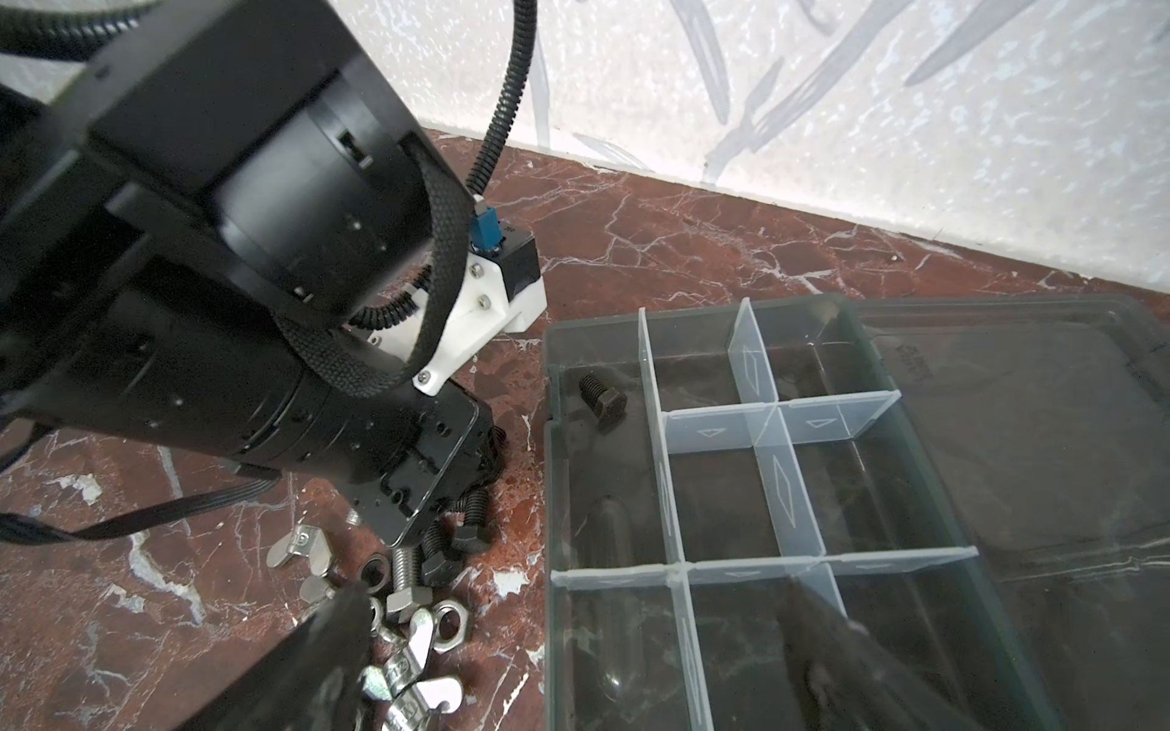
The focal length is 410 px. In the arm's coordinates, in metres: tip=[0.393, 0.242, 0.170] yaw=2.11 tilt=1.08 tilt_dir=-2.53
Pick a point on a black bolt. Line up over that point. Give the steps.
Black bolt: pixel (603, 399)
Where the gripper would land: (601, 645)
Gap right in the image: about 0.009 m
Gap up in the image: about 0.128 m
Image right, in the arm's axes = (cos(yaw), sin(yaw)) = (cos(2.11), sin(2.11)) = (-0.513, 0.858)
Image up, in the arm's axes = (-sin(yaw), cos(yaw)) = (-0.858, -0.513)
Move = gap right * image right + gap up * image up = 0.009 * (-0.513, 0.858) + 0.128 * (-0.858, -0.513) = (-0.114, -0.058) m
Target = tip + move = (0.393, 0.242) + (-0.114, -0.058) = (0.279, 0.184) m
Length of the move = sqrt((-0.114)^2 + (-0.058)^2) = 0.128 m
Lined up already (within 0.02 m)? 0.128 >= 0.02, so no
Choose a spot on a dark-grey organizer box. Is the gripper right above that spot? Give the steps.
Dark-grey organizer box: pixel (863, 448)
Where the gripper would land: (601, 645)
Gap right in the image: about 0.167 m
Gap up in the image: about 0.095 m
Image right, in the arm's axes = (cos(yaw), sin(yaw)) = (cos(2.11), sin(2.11)) = (-0.513, 0.858)
Image up, in the arm's axes = (-sin(yaw), cos(yaw)) = (-0.858, -0.513)
Move = gap right * image right + gap up * image up = 0.167 * (-0.513, 0.858) + 0.095 * (-0.858, -0.513) = (-0.167, 0.095) m
Target = tip + move = (0.393, 0.242) + (-0.167, 0.095) = (0.226, 0.337) m
Length of the move = sqrt((-0.167)^2 + 0.095^2) = 0.192 m
Lined up (within 0.02 m)? 0.192 >= 0.02, so no
